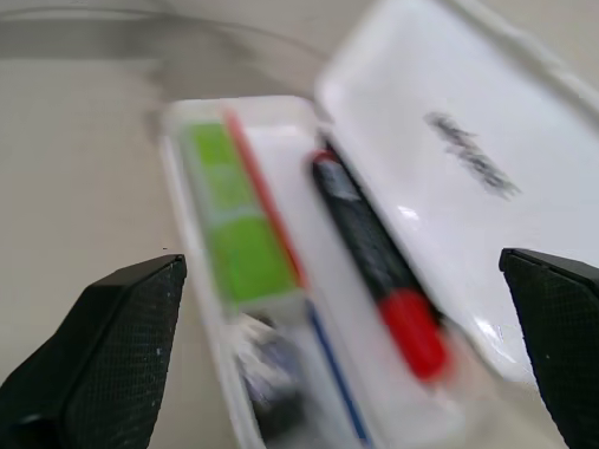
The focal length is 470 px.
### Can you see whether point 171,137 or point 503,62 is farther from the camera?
point 171,137

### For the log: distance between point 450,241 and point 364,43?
128 millimeters

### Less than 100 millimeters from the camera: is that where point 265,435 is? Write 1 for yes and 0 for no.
0

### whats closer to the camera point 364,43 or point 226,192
point 226,192

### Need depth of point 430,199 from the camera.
216 millimeters

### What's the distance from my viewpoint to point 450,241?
204 millimeters

